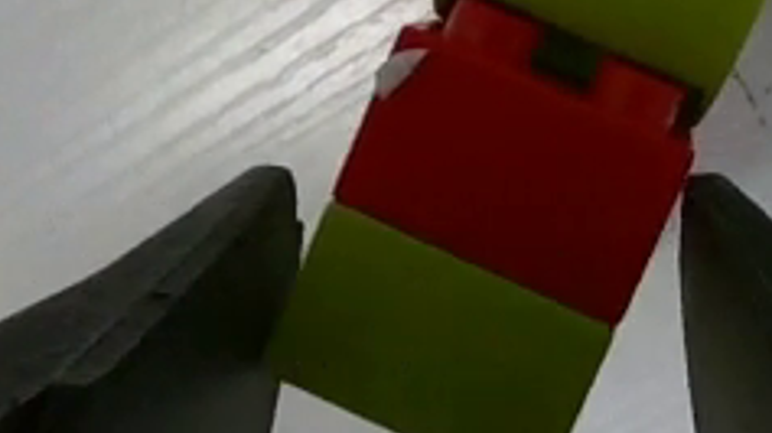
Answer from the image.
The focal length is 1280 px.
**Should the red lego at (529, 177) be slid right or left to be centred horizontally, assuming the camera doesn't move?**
left

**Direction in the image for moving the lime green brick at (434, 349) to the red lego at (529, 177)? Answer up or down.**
up

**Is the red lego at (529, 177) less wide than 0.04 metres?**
yes

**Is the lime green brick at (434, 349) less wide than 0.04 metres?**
yes

